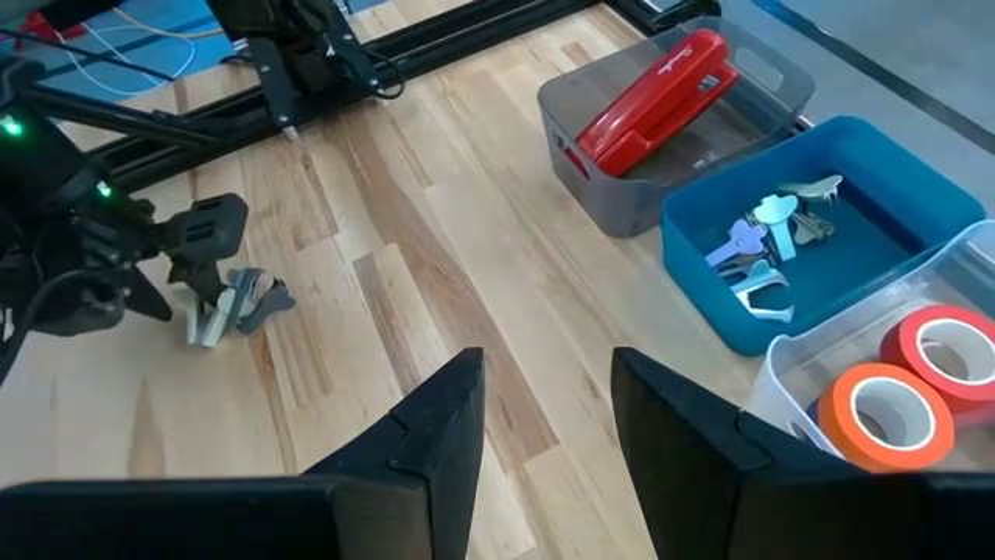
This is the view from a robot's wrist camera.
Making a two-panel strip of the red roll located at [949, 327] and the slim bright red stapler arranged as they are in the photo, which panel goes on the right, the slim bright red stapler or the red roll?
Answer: the red roll
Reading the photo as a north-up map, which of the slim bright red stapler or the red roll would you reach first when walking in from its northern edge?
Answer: the slim bright red stapler
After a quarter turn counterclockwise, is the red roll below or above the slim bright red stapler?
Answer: above
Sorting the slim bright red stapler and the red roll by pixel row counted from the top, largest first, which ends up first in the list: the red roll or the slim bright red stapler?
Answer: the red roll
